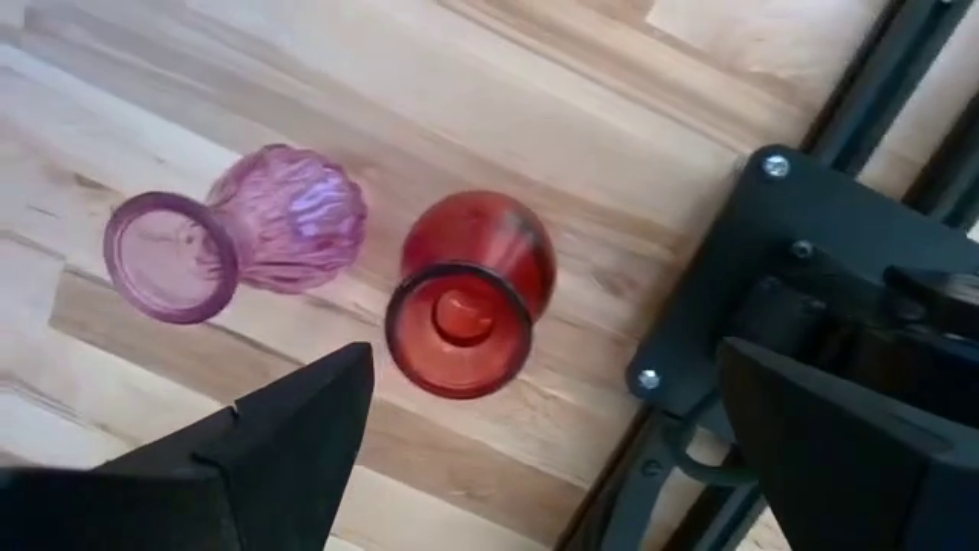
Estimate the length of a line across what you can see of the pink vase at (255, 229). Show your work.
Physical size ≈ 9.4 cm
Opposite edges: (115, 284), (360, 189)
Size in pixels = √((360 - 115)² + (284 - 189)²) = 263 px
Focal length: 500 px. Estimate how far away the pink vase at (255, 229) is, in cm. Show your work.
Distance from the camera = focal length × physical size / size in pixels = 500 × 9.4 / 263 = 17.9 cm
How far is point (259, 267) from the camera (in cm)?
17.0
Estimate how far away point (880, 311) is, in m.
0.146
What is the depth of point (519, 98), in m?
0.227
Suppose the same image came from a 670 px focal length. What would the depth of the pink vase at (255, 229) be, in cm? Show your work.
Distance from the camera = focal length × physical size / size in pixels = 670 × 9.4 / 263 = 23.9 cm
